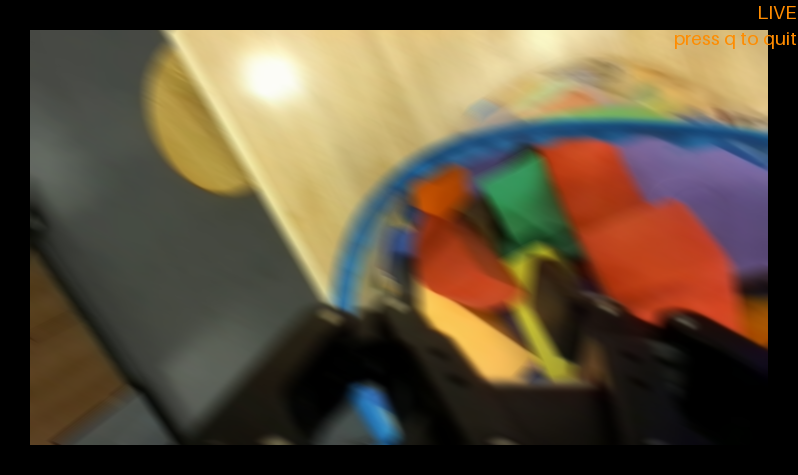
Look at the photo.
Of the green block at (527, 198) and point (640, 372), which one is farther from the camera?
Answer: the green block at (527, 198)
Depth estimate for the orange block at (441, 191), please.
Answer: 0.231 m
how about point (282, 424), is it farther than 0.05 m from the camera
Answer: yes
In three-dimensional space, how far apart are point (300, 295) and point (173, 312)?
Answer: 0.754 m
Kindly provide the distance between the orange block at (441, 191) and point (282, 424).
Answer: 0.168 m
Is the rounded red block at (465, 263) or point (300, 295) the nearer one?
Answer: the rounded red block at (465, 263)
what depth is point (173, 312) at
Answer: 2.129 m
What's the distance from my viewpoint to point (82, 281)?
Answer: 2.248 m
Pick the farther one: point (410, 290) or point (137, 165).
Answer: point (137, 165)
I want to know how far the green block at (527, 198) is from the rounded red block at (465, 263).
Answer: 0.056 m
